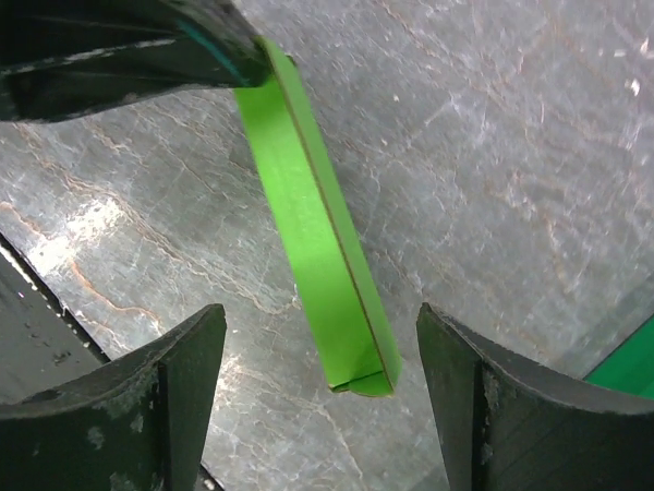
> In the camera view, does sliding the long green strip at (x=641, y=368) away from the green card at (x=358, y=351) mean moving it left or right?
right
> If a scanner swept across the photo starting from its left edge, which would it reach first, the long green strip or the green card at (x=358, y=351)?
the green card
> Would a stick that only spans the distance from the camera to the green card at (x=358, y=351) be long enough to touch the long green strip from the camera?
no
